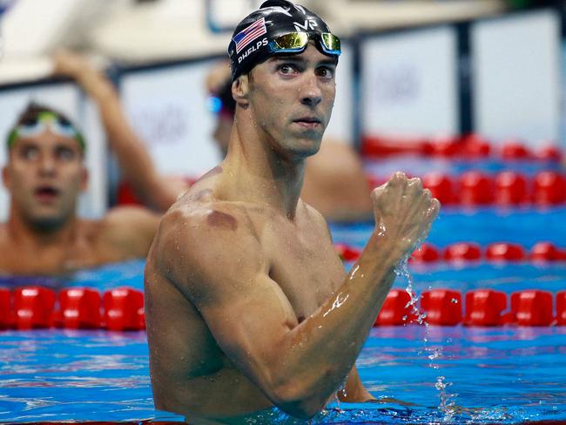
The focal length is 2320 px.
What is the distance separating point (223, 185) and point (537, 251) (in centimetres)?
757

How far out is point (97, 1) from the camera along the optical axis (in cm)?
2245

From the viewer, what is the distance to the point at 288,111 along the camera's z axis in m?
5.21

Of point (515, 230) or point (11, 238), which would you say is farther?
point (515, 230)

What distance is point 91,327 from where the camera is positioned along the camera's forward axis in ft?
31.9

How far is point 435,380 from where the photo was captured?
7215 millimetres

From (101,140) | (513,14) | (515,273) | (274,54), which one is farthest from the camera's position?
(513,14)

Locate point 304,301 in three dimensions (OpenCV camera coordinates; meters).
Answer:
(0.05, 0.21, 5.39)

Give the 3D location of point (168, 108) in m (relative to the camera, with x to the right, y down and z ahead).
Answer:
(-0.81, -0.74, 16.52)

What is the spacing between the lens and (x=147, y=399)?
21.3ft

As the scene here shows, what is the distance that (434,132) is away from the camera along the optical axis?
19984mm

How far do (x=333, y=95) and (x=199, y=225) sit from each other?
0.53 m

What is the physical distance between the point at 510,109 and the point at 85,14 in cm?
485

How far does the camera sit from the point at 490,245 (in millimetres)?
13109

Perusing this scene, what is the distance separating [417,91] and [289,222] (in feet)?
45.6

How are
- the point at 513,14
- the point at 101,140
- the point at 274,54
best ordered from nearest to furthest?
the point at 274,54
the point at 101,140
the point at 513,14

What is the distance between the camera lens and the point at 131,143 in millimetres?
13578

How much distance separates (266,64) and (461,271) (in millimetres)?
7208

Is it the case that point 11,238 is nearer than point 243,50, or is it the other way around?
point 243,50

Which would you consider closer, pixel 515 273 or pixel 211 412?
pixel 211 412

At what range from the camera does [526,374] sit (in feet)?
24.1

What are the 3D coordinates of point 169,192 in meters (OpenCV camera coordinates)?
(-0.66, -0.12, 13.47)

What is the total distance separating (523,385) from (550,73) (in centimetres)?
1187
